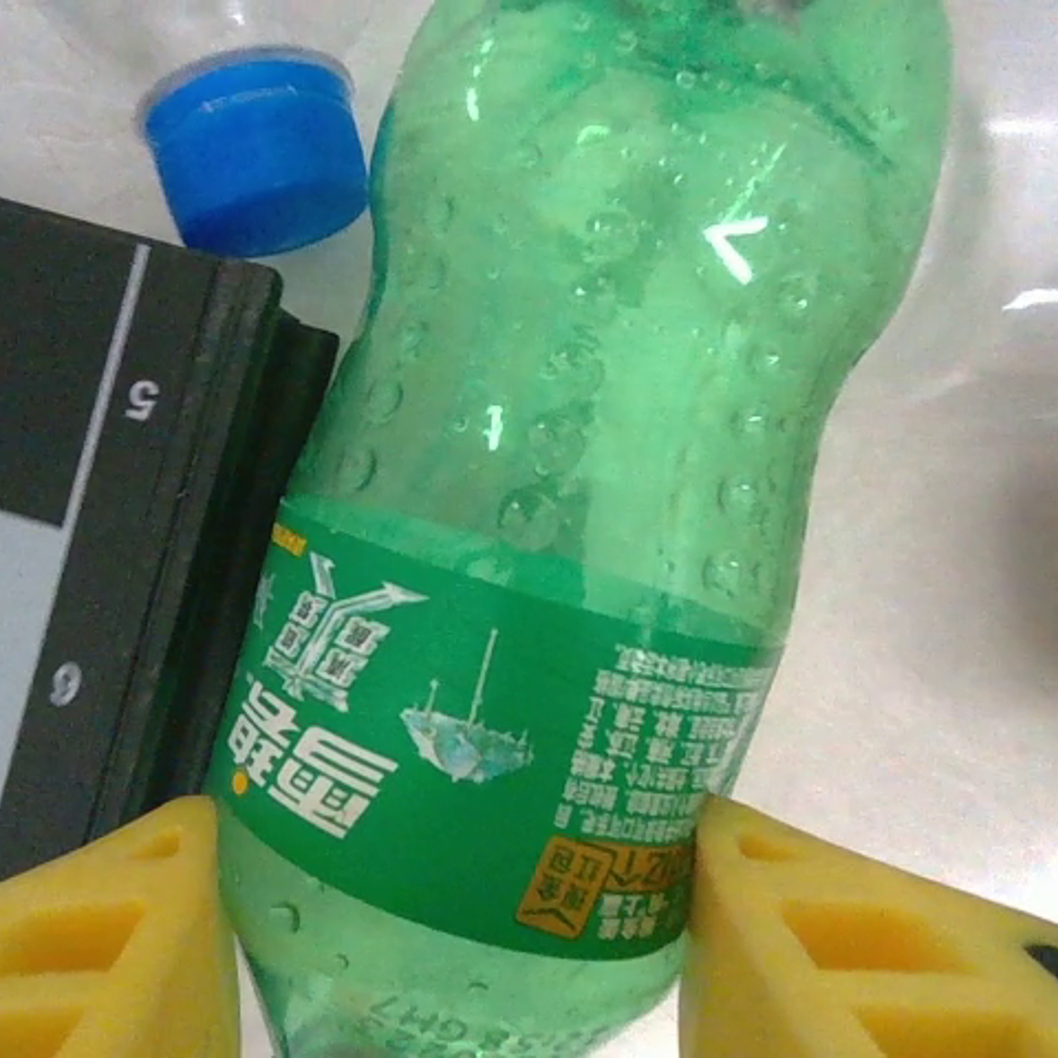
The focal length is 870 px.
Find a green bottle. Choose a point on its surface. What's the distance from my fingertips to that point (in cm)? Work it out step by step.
Where the fingertips would meet: pixel (460, 859), depth ≈ 9.3 cm
Green bottle: pixel (653, 208), depth ≈ 7.9 cm
Ahead = object depth − fingertip depth = 7.9 − 9.3 = -1.4 cm
Right of the fingertips ≈ 1.8 cm
Down from the fingertips ≈ -6.5 cm
Total distance = √(ahead² + right² + down²) = √((-1.4)² + 1.8² + (-6.5)²) = 6.9 cm
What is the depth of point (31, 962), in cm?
7.1
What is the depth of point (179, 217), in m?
0.124
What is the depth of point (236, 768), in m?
0.087
